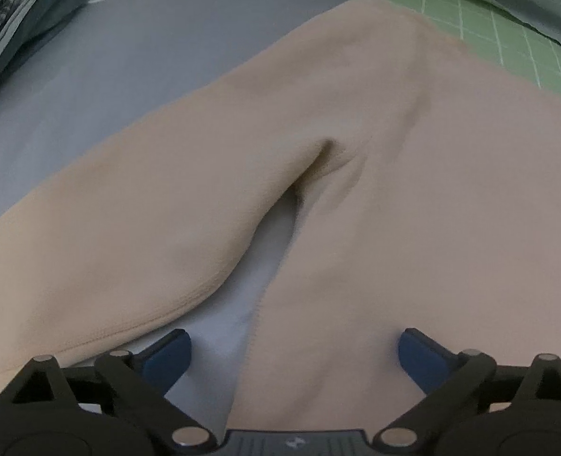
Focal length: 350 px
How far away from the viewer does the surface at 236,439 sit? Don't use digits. Six centimetres.
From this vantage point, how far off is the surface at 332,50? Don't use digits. Twenty centimetres.
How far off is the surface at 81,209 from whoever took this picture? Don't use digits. Eighteen centimetres.
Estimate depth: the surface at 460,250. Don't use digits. Fifteen centimetres.
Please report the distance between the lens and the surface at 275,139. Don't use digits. Eighteen centimetres.
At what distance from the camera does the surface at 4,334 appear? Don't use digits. Fifteen centimetres.
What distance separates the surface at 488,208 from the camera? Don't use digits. Sixteen centimetres.
